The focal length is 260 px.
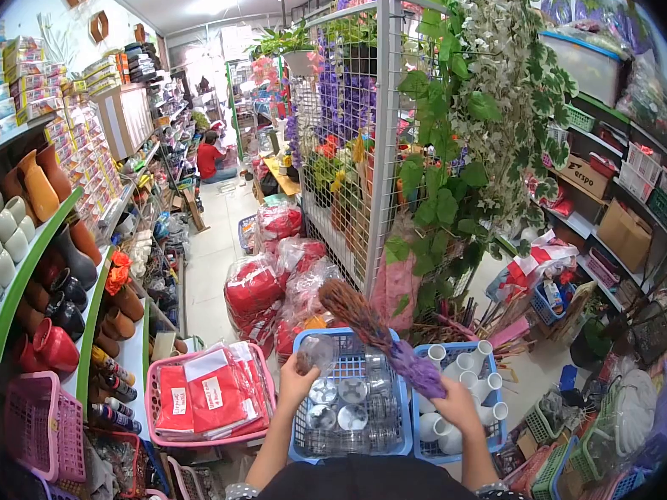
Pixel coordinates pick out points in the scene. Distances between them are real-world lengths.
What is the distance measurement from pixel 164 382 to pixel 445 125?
46.60 inches

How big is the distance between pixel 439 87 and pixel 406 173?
242mm

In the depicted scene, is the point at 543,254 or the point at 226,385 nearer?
the point at 226,385

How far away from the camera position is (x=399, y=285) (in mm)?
841

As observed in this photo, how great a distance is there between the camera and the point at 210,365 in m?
0.689

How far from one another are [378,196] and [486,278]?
67.49 inches

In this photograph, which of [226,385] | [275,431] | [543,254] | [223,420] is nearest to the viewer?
[275,431]

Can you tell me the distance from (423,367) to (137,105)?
2735 mm

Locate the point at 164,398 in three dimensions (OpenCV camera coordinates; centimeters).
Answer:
(-56.9, 51.0, 63.3)

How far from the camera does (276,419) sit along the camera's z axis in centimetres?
38.9

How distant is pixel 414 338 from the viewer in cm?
106.2

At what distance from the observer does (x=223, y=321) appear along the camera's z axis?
2042 mm

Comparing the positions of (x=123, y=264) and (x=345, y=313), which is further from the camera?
(x=123, y=264)

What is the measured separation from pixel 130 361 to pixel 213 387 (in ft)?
2.212

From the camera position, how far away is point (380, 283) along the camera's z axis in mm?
908

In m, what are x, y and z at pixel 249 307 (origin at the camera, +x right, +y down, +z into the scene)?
(-0.500, 0.347, 1.466)

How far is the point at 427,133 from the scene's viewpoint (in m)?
0.581

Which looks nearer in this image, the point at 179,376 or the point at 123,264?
the point at 179,376

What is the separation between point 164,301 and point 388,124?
6.049 feet

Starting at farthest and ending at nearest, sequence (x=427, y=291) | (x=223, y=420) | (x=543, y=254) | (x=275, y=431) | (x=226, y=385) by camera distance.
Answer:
(x=543, y=254), (x=427, y=291), (x=226, y=385), (x=223, y=420), (x=275, y=431)

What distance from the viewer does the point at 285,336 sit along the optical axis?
4.214ft

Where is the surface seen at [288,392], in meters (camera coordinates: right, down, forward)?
(-0.080, 0.262, 0.421)

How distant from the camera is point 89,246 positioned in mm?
744
